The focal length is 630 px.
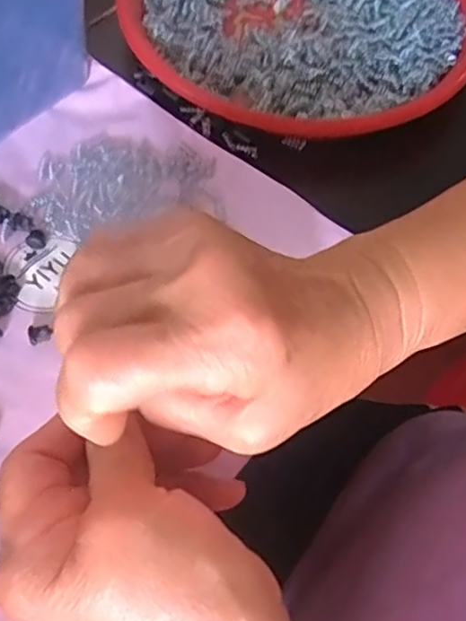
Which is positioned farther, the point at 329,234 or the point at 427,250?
the point at 329,234

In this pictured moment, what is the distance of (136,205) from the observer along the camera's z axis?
0.360 metres

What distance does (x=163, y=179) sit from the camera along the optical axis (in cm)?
36.8

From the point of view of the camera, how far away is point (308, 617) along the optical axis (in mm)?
364

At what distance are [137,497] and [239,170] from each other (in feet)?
0.719

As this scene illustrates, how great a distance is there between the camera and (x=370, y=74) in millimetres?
405

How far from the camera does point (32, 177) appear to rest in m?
0.369

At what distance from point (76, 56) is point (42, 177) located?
0.245ft

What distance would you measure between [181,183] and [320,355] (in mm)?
192

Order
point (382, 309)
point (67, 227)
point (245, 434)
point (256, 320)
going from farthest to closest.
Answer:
point (67, 227) > point (382, 309) > point (245, 434) > point (256, 320)

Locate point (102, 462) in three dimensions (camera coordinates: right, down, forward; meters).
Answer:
(-0.046, 0.055, 0.232)

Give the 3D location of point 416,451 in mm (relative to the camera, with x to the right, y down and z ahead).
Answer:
(129, 99, 437)

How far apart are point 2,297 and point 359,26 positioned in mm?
288

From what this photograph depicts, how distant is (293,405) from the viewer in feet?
0.682

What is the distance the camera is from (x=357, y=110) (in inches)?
14.84

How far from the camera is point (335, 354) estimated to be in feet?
0.695

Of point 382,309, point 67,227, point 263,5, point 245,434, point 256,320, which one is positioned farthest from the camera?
point 263,5

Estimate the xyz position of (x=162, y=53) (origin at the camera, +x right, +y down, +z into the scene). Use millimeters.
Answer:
(-44, -164, 406)

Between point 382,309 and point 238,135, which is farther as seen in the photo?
point 238,135

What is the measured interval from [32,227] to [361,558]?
0.264 meters

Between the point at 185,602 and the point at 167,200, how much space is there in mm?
227

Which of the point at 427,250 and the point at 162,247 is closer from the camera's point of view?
the point at 162,247

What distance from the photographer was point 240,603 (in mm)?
195
